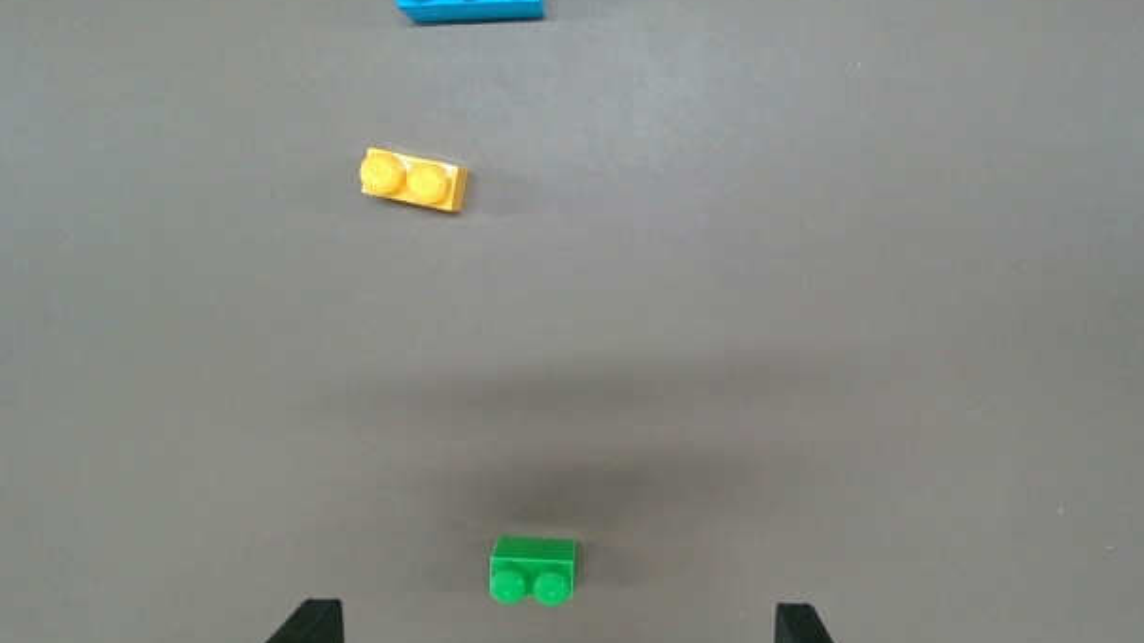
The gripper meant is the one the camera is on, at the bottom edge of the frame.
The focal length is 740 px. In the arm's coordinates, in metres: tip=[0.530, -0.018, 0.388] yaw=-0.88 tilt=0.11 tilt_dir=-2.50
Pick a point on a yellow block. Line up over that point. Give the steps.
Yellow block: at (415, 180)
Going straight down, the gripper lands at: (598, 320)
Gap right in the picture ≈ -0.118 m
Gap up in the picture ≈ 0.105 m
Picture right, in the arm's axes = (cos(yaw), sin(yaw)) = (cos(-0.88), sin(-0.88)) = (0.637, -0.771)
Picture up, in the arm's axes = (-sin(yaw), cos(yaw)) = (0.771, 0.637)
Move = gap right · picture right + gap up · picture up = -0.118 · (0.637, -0.771) + 0.105 · (0.771, 0.637) = (0.006, 0.158) m
Target = tip + move = (0.530, -0.018) + (0.006, 0.158) = (0.536, 0.140) m
Distance to move = √(0.006² + 0.158²) = 0.158 m
Already lined up (within 0.02 m)? 0.158 ≥ 0.02, so no
